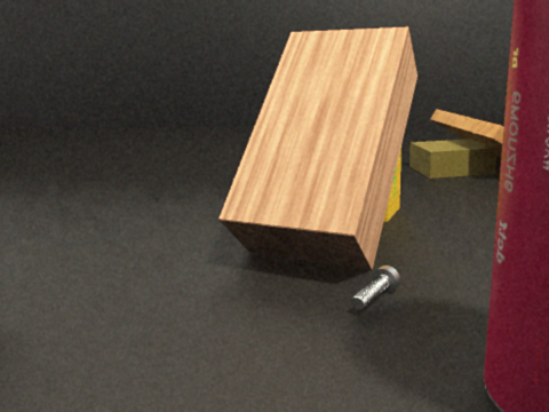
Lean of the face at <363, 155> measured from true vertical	45 deg
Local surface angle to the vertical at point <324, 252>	45 deg
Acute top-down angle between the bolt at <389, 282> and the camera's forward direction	39 deg
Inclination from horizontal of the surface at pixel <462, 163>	90 deg
